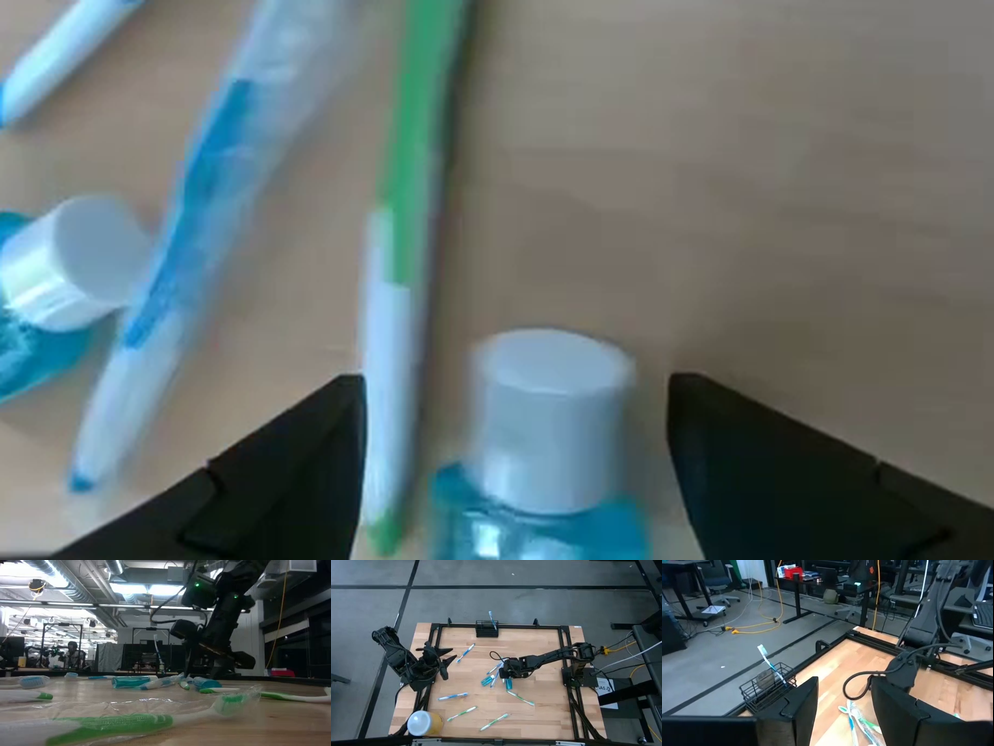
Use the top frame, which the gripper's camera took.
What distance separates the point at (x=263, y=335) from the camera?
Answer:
It's 0.136 m away.
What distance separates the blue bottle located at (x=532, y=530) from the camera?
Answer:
It's 0.102 m away.
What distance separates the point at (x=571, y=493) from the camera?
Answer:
It's 0.102 m away.
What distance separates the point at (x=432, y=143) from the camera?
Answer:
It's 0.108 m away.
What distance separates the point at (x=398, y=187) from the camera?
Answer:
It's 0.110 m away.
